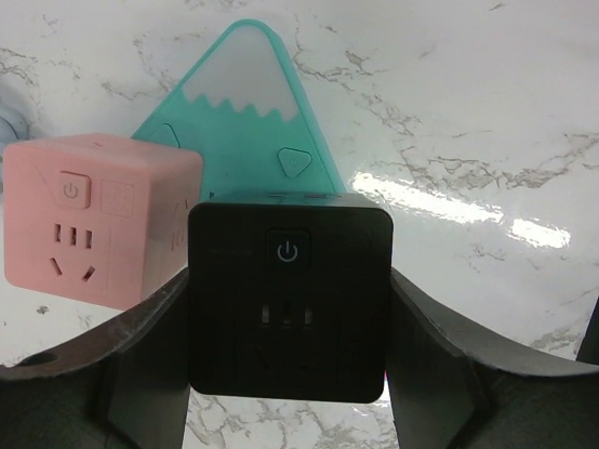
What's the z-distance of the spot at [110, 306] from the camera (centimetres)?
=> Close to 16.7 cm.
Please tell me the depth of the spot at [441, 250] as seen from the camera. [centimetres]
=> 24.2 cm, roughly.
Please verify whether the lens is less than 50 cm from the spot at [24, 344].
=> yes
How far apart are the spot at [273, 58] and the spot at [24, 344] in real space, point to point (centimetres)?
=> Approximately 23.1 cm.
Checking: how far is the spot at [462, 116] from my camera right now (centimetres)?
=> 23.7 cm, roughly.
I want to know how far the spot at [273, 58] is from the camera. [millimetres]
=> Maybe 241 mm.
